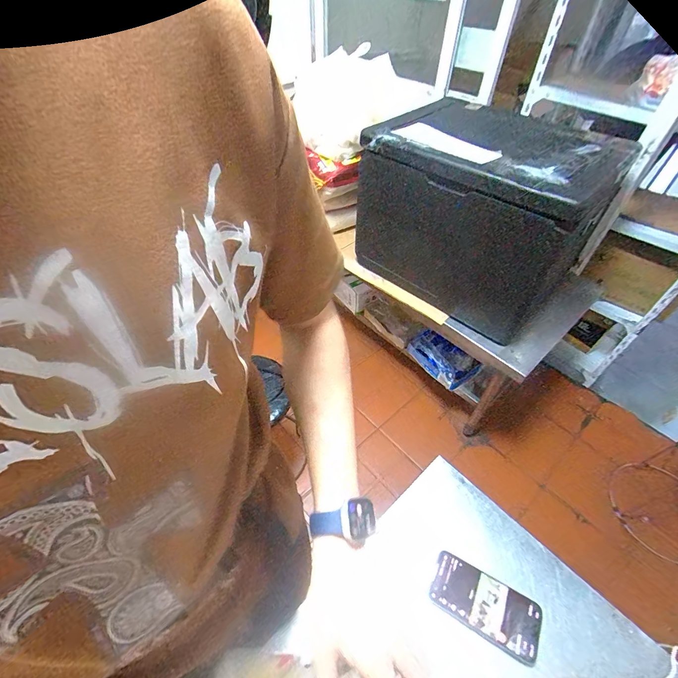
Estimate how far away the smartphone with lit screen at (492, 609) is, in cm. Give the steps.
Endpoints: (434, 574), (539, 640)
Actual size ≈ 16.8 cm
Size in the image = √((539 − 434)² + (640 − 574)²) = 124 px
Focal length ≈ 350 px
Distance from the camera = focal length × actual size / size in the image = 350 × 16.8 / 124 = 47.4 cm
